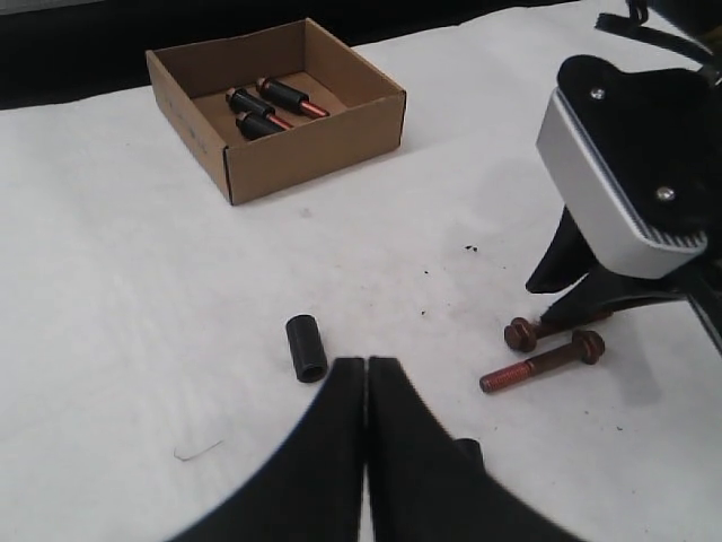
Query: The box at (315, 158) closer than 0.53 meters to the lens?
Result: Yes
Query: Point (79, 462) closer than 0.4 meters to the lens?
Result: Yes
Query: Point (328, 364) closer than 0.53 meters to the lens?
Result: Yes
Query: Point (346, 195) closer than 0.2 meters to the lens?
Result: No
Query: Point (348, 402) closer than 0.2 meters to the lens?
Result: Yes
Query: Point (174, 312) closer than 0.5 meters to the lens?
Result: Yes
